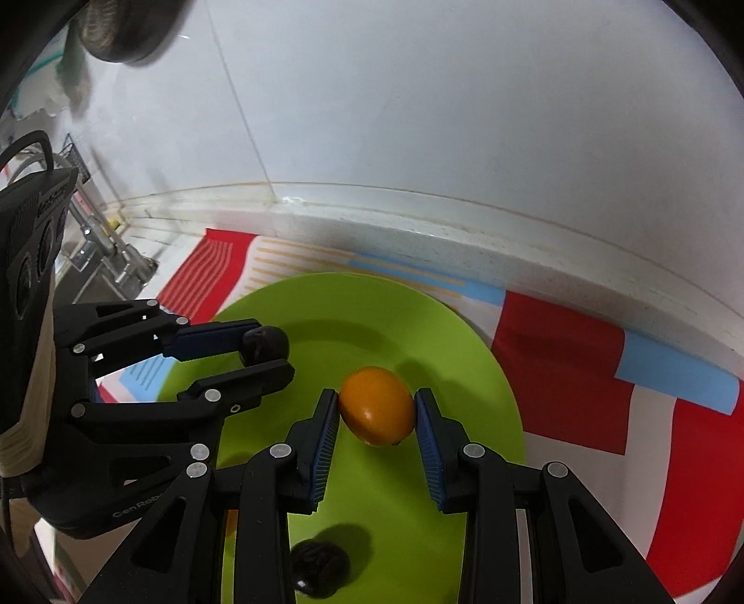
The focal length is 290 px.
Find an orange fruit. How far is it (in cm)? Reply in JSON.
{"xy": [378, 406], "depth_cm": 10.3}
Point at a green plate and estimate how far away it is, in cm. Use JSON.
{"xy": [465, 353], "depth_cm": 14.0}
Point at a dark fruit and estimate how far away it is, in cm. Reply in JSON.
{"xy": [266, 343], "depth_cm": 13.8}
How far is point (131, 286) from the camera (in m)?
0.291
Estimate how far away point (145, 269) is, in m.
0.280
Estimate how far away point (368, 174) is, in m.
0.162
